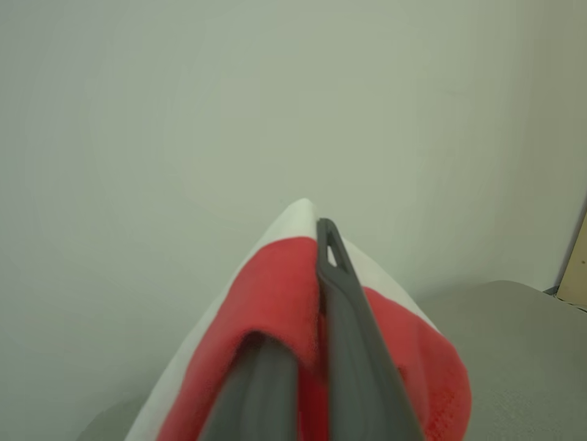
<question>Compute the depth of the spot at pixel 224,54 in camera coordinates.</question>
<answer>About 35.7 centimeters.</answer>
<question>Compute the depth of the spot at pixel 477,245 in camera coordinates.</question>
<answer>About 64.3 centimeters.</answer>
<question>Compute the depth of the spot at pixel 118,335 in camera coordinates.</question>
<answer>About 44.7 centimeters.</answer>
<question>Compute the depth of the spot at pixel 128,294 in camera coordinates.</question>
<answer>About 43.0 centimeters.</answer>
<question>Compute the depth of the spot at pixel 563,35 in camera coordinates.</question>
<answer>About 52.2 centimeters.</answer>
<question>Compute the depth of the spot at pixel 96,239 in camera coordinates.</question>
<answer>About 39.0 centimeters.</answer>
